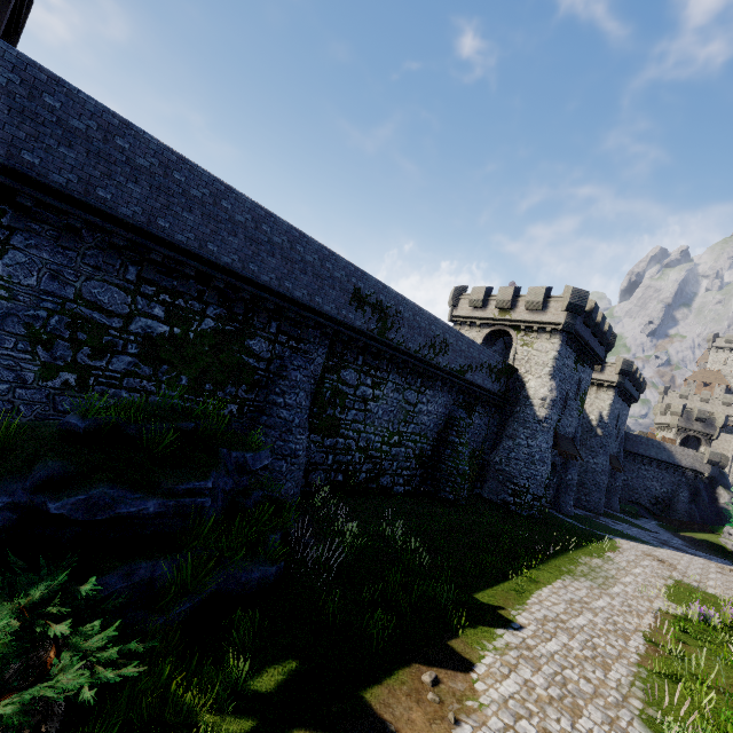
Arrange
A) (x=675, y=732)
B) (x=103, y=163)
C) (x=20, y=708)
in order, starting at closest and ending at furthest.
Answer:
(x=20, y=708) → (x=675, y=732) → (x=103, y=163)

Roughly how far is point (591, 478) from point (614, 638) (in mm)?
34364

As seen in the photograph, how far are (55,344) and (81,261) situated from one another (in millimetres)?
2382

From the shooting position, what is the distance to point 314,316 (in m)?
15.2

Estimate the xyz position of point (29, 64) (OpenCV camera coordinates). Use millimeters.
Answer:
(-7880, -7051, 8562)

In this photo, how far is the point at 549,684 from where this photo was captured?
312 inches

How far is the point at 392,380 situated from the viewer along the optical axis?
65.0 feet

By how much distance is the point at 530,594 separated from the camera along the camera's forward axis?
1251 centimetres

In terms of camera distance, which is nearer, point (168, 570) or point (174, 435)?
point (168, 570)

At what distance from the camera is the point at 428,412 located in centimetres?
2259

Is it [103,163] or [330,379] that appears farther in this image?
[330,379]

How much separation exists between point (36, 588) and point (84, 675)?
4.37 ft

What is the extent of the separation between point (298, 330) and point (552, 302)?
71.5 feet

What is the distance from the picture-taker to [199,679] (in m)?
5.77

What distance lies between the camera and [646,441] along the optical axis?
170ft

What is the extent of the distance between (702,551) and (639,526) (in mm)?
4968

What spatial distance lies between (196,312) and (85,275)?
3100 mm

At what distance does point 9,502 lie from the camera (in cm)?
562

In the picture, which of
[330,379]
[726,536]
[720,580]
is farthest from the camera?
[726,536]

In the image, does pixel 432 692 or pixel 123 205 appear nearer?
pixel 432 692

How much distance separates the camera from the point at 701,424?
54.0 meters

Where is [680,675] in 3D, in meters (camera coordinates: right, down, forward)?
(8.38, 8.23, 9.77)

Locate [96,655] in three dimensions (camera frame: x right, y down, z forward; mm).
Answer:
(-3271, 3508, 4445)
